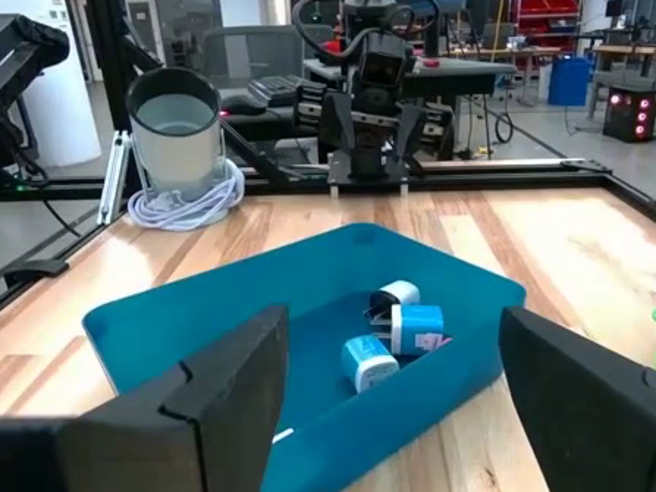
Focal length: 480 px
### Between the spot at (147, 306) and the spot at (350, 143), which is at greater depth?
the spot at (350, 143)

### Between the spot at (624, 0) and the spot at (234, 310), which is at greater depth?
the spot at (624, 0)

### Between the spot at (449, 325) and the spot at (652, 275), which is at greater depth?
the spot at (652, 275)

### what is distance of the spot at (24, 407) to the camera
34.5cm

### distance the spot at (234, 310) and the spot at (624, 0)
570.6cm

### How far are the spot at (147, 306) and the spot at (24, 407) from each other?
11.0cm

